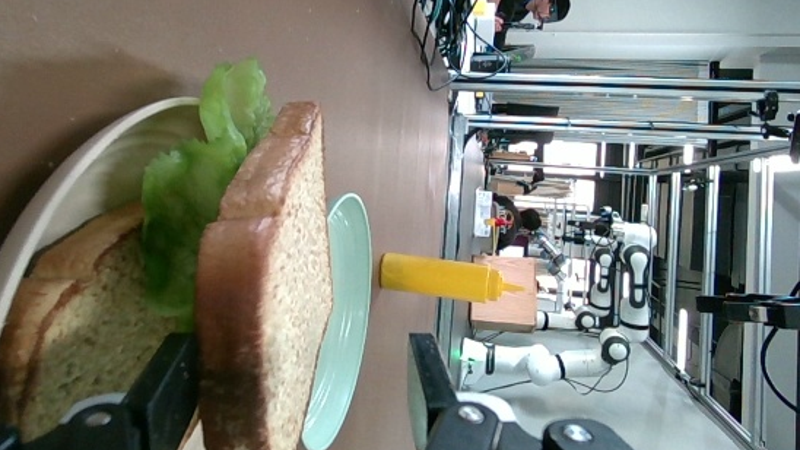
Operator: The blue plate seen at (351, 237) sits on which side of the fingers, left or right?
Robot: right
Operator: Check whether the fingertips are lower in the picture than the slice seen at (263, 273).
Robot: Yep.
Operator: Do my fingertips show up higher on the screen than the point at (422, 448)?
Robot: Yep.
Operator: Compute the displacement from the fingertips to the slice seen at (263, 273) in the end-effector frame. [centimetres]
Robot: 0.9 centimeters left, 3.0 centimeters up and 1.3 centimeters back, gripper frame.
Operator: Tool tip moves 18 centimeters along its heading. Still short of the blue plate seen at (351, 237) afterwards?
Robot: yep
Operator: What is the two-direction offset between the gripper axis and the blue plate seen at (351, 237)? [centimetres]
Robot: The alignment correction needed for the blue plate seen at (351, 237) in the end effector's frame is 2.1 centimeters right and 5.0 centimeters down.
